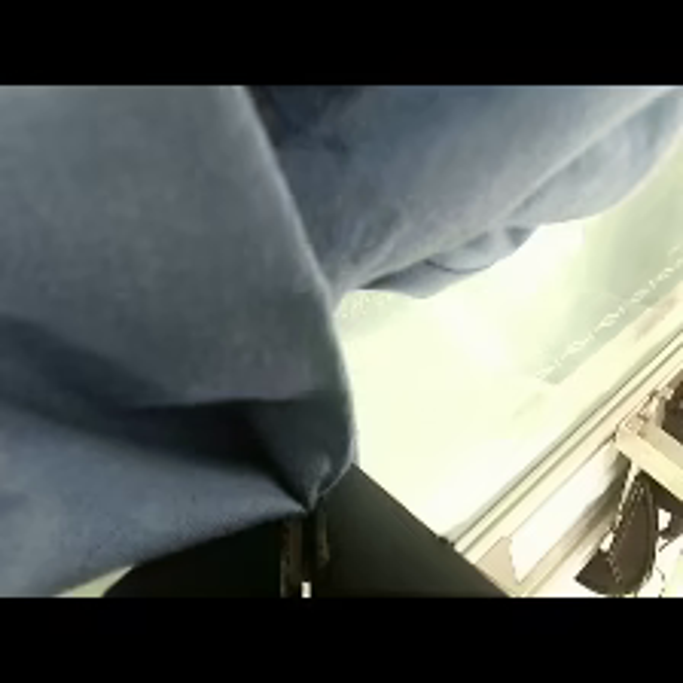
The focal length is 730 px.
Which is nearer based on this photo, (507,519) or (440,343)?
(440,343)

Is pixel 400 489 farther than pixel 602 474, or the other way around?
pixel 602 474

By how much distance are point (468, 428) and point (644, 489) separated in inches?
10.47

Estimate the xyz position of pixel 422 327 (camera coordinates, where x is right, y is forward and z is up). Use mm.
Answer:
(38, 269, 9)

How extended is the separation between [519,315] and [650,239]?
12.8 cm

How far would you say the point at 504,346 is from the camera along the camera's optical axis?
1.057ft

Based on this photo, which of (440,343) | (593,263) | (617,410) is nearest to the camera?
(440,343)

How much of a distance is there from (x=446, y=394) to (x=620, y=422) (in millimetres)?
207

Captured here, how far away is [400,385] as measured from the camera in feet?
0.898

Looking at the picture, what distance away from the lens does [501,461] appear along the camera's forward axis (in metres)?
0.373

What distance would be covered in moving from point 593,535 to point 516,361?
0.257m

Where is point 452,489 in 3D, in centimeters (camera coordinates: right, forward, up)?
(6.3, 34.3, -6.4)

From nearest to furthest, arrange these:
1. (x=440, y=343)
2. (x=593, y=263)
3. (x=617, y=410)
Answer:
(x=440, y=343) < (x=593, y=263) < (x=617, y=410)

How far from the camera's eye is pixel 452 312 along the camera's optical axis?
27.9cm

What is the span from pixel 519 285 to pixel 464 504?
0.116 meters

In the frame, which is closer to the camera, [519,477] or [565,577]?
[519,477]

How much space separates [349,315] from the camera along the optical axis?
23.3 centimetres

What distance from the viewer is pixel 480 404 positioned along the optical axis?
328mm

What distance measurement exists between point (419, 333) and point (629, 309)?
0.677ft

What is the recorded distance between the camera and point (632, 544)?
1.764ft

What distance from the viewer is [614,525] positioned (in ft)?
1.770

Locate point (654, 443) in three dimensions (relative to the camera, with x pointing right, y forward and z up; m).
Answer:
(0.205, 0.446, -0.055)

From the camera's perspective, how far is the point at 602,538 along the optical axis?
543 mm
